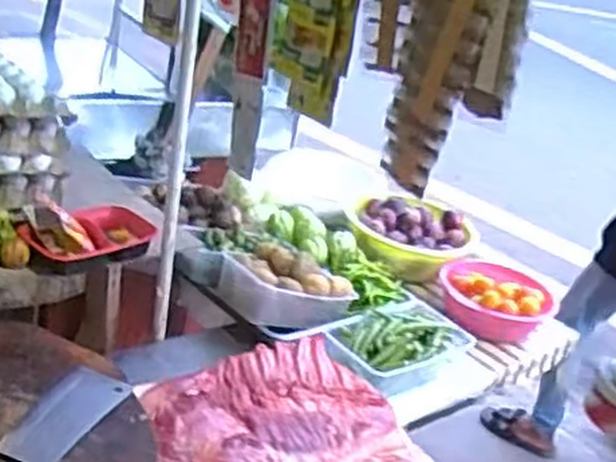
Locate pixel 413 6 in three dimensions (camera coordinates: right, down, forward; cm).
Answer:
(10.6, -22.9, 89.8)

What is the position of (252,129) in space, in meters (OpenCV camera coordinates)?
(-0.077, -0.133, 1.111)

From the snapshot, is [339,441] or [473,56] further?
[339,441]

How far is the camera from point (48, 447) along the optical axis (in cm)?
95.8

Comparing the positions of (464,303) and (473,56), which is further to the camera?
(464,303)

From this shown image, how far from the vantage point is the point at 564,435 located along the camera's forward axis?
8.373ft

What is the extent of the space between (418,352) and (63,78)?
1.865 meters

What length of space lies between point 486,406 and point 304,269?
4.985 ft

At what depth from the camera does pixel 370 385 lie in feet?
4.245

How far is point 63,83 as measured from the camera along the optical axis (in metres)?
2.787

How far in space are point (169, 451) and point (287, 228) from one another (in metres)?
0.741

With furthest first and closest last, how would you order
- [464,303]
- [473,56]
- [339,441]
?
[464,303], [339,441], [473,56]

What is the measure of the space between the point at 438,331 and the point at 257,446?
0.463m

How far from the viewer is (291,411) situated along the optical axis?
3.954 ft

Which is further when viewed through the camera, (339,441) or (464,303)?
(464,303)

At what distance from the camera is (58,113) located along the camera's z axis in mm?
1328

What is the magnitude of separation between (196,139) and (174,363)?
67.4 cm

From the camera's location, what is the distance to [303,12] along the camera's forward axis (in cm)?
98.0

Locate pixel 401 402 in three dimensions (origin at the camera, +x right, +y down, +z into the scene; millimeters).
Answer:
(157, 292, 1364)

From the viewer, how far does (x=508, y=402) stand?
105.85 inches

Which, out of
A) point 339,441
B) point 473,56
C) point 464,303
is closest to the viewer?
point 473,56

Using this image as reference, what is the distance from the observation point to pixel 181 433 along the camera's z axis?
44.06 inches

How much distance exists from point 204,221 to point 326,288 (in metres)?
0.310
